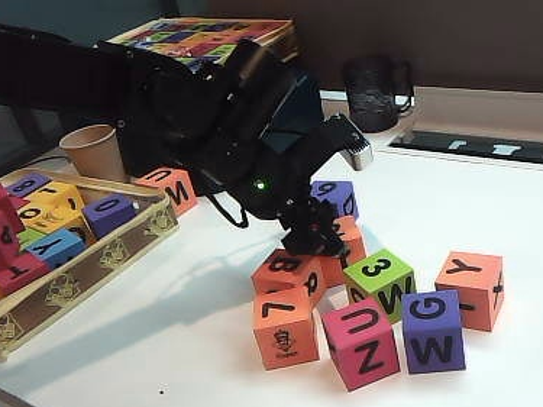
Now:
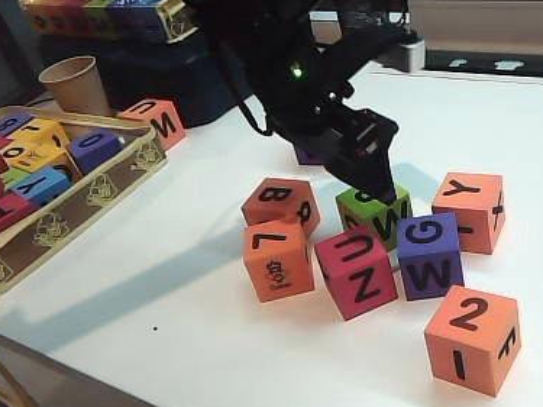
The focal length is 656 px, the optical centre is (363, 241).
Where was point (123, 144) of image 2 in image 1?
[138, 210]
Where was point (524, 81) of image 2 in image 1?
[521, 166]
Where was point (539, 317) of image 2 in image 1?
[537, 395]
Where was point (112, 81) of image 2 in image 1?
[129, 150]
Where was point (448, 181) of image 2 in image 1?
[450, 260]
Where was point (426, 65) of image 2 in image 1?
[428, 146]
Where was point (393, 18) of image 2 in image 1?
[399, 101]
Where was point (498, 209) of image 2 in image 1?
[498, 288]
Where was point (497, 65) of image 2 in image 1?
[495, 149]
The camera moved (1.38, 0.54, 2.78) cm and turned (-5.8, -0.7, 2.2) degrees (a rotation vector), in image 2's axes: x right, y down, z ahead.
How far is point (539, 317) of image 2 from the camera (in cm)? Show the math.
Match in image 1: (537, 395)
Lens distortion: small
With the camera's turn undone = (537, 395) rotated by (5.8, 0.7, -2.2) degrees = (547, 320)
Parallax in x = 547 − 539 = 8 px, too small to triangulate
Estimated depth ≈ 51.0 cm
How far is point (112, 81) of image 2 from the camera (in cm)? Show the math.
Match in image 1: (129, 150)
Lens distortion: small
With the camera's turn undone = (129, 150) rotated by (5.8, 0.7, -2.2) degrees = (129, 91)
Parallax in x = 129 − 112 = 17 px
Pixels from centre = 129 − 363 = -234 px
Depth = (focal length × move right − pixels from centre × move ahead) / parallax = (656 × 1.38 − (-234) × 2.78) / 17 = (905.28 − (-650.52)) / 17 = 1555.8 / 17 = 91.5 cm
